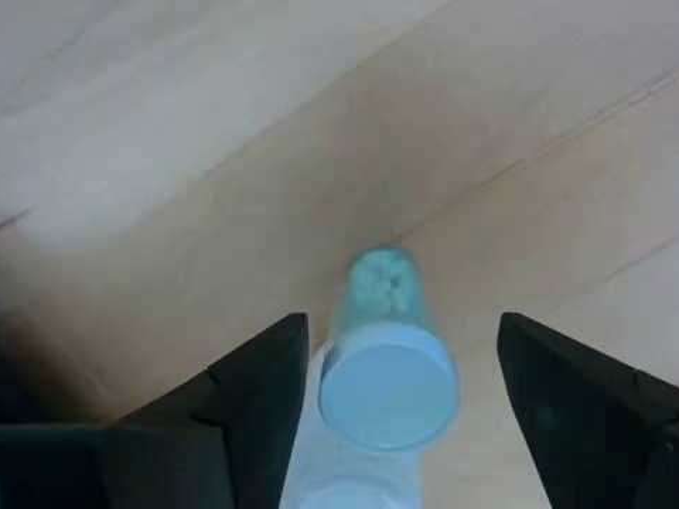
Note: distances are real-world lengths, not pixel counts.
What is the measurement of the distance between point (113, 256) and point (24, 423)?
0.195 ft

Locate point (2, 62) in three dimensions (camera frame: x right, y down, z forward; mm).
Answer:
(-94, -53, 131)

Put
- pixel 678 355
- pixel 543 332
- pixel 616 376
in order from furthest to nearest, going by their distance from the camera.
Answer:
pixel 678 355 → pixel 543 332 → pixel 616 376

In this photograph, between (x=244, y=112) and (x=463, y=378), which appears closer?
(x=244, y=112)

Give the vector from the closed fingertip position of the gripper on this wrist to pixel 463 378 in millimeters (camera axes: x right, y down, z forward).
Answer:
(27, 22, 43)

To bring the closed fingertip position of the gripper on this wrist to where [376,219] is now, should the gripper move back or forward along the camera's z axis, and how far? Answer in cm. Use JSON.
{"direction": "forward", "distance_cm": 2.8}

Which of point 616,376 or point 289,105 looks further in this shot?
point 289,105

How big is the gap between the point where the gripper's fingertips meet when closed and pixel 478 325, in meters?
0.05

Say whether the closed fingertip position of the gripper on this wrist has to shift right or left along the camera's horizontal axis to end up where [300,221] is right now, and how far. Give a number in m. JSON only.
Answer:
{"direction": "left", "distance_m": 0.027}

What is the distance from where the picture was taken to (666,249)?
132 millimetres

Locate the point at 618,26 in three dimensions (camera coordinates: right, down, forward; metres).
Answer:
(0.073, -0.060, 0.115)

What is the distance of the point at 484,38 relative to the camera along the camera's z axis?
119 millimetres

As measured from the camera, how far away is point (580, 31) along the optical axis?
116 mm

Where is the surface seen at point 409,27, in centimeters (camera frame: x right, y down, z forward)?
(1.9, -6.0, 12.0)

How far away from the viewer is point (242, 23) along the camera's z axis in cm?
12.3

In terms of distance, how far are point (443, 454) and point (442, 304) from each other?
0.195 feet

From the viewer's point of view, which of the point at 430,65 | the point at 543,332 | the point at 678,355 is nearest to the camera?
the point at 543,332

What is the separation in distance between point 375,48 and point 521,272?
0.256ft

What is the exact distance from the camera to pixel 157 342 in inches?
6.16

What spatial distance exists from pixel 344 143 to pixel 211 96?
39 millimetres

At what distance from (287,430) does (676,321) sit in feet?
0.42

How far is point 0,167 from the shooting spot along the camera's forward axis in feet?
0.46

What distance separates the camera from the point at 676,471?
5.0 centimetres

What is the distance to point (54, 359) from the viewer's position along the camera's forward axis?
16.2 centimetres

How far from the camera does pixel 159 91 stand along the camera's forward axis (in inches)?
5.13

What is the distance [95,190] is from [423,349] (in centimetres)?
11.3

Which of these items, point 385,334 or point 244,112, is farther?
point 244,112
